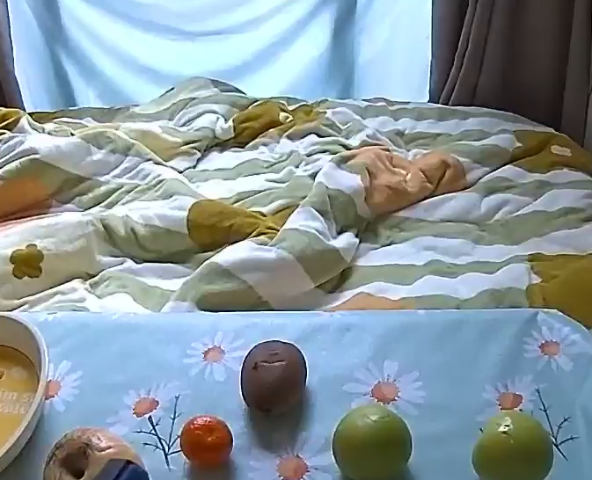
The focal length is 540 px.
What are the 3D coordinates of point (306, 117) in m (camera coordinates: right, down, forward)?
(0.020, -0.290, 1.256)

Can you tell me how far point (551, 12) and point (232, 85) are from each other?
2.956 feet

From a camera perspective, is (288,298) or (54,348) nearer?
(54,348)

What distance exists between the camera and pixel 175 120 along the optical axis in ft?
4.281

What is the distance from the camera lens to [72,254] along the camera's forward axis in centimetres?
87.4

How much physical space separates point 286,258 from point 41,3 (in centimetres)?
137.3

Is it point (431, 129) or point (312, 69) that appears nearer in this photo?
point (431, 129)

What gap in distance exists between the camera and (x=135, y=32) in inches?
61.21

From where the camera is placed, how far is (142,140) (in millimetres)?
1177

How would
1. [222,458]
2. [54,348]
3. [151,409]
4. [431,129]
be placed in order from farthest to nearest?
[431,129], [54,348], [151,409], [222,458]

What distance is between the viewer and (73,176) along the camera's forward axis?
1041 millimetres

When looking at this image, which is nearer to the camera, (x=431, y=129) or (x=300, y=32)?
(x=431, y=129)

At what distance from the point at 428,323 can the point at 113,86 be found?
1.497m

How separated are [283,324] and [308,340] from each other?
0.031 meters

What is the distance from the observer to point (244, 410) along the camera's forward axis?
1.321 ft

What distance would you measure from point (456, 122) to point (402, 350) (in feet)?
3.117

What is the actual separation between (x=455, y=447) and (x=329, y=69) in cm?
141.4

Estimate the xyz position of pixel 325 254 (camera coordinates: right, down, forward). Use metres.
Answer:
(0.043, 0.021, 0.796)

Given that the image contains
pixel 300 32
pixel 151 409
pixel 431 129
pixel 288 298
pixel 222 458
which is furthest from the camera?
pixel 300 32

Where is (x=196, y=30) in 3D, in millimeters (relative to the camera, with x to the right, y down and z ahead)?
(-315, -641, 1548)

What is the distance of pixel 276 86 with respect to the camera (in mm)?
1629

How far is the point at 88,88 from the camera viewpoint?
1651 millimetres

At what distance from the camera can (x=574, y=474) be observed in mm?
323
